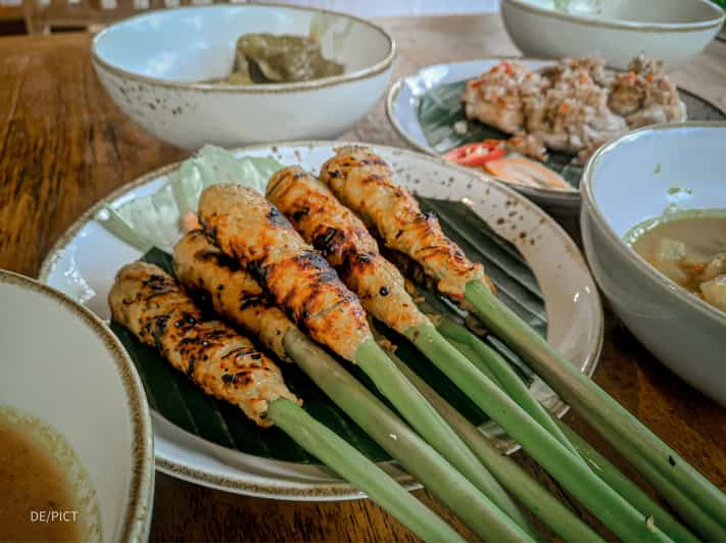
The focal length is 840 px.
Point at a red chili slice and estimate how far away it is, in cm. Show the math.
Position in the image: (476, 153)
Endpoints: (445, 158), (503, 148)
Apparent size = √((503 - 445)² + (158 - 148)²) = 59 px
True size ≈ 3.9 cm
Distance from the camera = focal length × true size / apparent size = 840 × 3.9 / 59 = 55.5 cm
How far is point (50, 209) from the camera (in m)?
0.47
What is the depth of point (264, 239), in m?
0.35
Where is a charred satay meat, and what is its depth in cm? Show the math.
Position in the image: (196, 340)
Endpoints: (116, 277), (298, 401)
Apparent size = √((298 - 116)² + (401 - 277)²) = 220 px
True size ≈ 8.8 cm
Distance from the camera = focal length × true size / apparent size = 840 × 8.8 / 220 = 33.6 cm
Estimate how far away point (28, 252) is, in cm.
43.1
